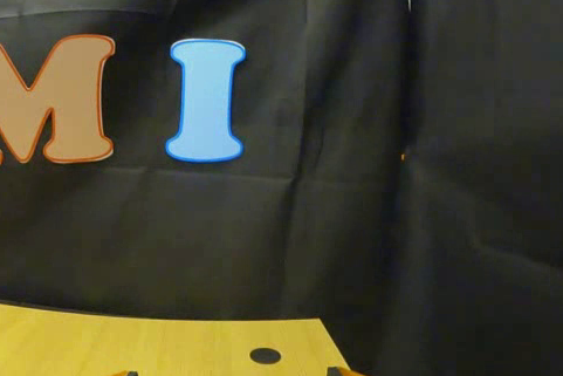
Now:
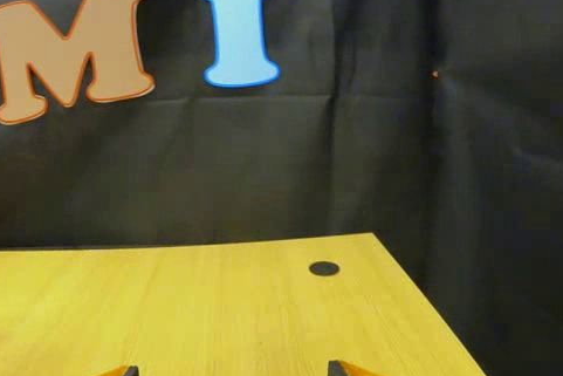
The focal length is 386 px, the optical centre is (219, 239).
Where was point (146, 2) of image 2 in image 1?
[115, 60]
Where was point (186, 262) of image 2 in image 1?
[124, 340]
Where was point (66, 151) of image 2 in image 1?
[18, 206]
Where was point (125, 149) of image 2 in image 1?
[75, 214]
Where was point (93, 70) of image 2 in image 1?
[52, 128]
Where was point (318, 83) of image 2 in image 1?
[281, 165]
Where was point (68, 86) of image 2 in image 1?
[25, 141]
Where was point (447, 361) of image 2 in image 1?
out of view
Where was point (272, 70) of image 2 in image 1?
[235, 147]
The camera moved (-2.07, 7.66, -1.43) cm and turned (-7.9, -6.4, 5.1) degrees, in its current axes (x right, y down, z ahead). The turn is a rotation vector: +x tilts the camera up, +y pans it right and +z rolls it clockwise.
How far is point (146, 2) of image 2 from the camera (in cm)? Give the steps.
Match in image 1: (115, 60)
Lens distortion: too large to triangulate
Depth ≈ 67.5 cm
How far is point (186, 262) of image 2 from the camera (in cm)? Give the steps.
Match in image 1: (124, 340)
Lens distortion: too large to triangulate
Depth ≈ 72.7 cm
